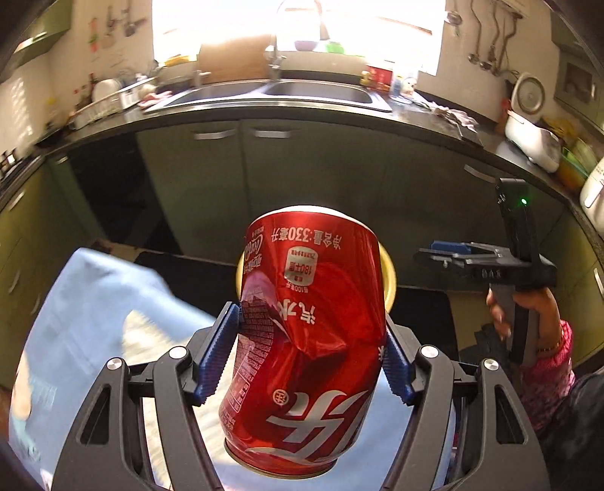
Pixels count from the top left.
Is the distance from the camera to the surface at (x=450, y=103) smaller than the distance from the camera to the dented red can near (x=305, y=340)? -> Nope.
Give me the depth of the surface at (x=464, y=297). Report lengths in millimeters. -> Close to 1040 mm.
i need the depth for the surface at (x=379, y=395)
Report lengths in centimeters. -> Around 18.6 cm.
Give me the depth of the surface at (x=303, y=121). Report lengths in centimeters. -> Depth: 52.4 cm.
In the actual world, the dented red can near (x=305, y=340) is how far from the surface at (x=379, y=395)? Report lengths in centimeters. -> It's about 17.3 cm.
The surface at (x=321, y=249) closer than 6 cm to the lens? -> Nope.
